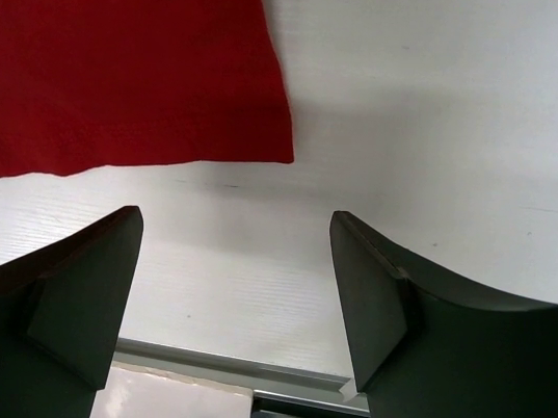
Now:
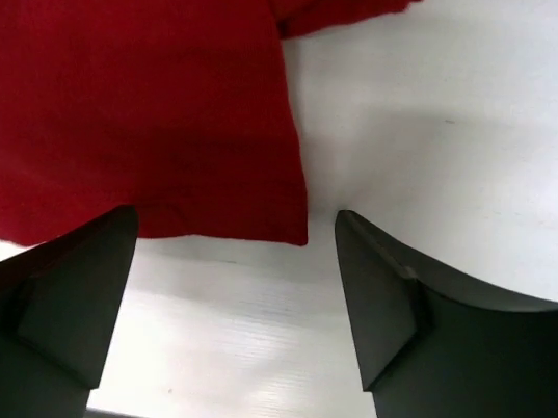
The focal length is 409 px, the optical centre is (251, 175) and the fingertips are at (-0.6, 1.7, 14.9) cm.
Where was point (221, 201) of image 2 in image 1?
[221, 127]
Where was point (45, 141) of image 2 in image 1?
[78, 74]
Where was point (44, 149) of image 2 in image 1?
[76, 82]
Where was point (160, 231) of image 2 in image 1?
[174, 157]
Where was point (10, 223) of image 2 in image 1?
[51, 155]
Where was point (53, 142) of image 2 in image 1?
[83, 77]
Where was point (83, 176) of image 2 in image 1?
[108, 107]
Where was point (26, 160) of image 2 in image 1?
[62, 94]
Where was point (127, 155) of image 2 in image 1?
[142, 88]
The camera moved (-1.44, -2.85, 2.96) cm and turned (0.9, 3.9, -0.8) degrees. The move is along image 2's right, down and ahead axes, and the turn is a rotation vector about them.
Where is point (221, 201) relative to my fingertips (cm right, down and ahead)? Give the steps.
Same point in image 1: (221, 127)
Lens distortion: small
Corrected for the turn = (221, 127) rotated by (-0.9, -3.9, 0.8) degrees = (194, 133)
Disparity in y = 133 - 201 = -68 px
Pixels from centre = 133 - 175 = -42 px
Depth = (focal length * move down - pixels from centre * move ahead) / disparity = (409 * (-2.85) - (-42) * 2.96) / (-68) = (-1165.65 - (-124.32)) / (-68) = -1041.33 / (-68) = 15.3 cm
Right of the camera = (x - centre x) * depth / focal length = (221 - 251) * 15.3 / 409 = -1.1 cm
Down from the camera = (y - centre y) * depth / focal length = (201 - 175) * 15.3 / 409 = 1.0 cm
Offset = (right, down, depth) - fingertips = (-1.1, 1.0, 15.3) - (-0.6, 1.7, 14.9) = (-0.5, -0.7, 0.4) cm
Would the fingertips close on that exact spot? maybe
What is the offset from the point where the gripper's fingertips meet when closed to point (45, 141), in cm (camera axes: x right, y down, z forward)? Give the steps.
Same point in image 1: (78, 74)
Lens distortion: small
Corrected for the turn = (78, 74) rotated by (-0.9, -3.9, 0.8) degrees = (46, 75)
Disparity in y = 75 - 141 = -66 px
Pixels from centre = 75 - 175 = -100 px
Depth = (focal length * move down - pixels from centre * move ahead) / disparity = (409 * (-2.85) - (-100) * 2.96) / (-66) = (-1165.65 - (-296)) / (-66) = -869.65 / (-66) = 13.2 cm
Right of the camera = (x - centre x) * depth / focal length = (45 - 251) * 13.2 / 409 = -6.6 cm
Down from the camera = (y - centre y) * depth / focal length = (141 - 175) * 13.2 / 409 = -1.1 cm
Offset = (right, down, depth) - fingertips = (-6.6, -1.1, 13.2) - (-0.6, 1.7, 14.9) = (-6.0, -2.8, -1.7) cm
Would the fingertips close on that exact spot? no
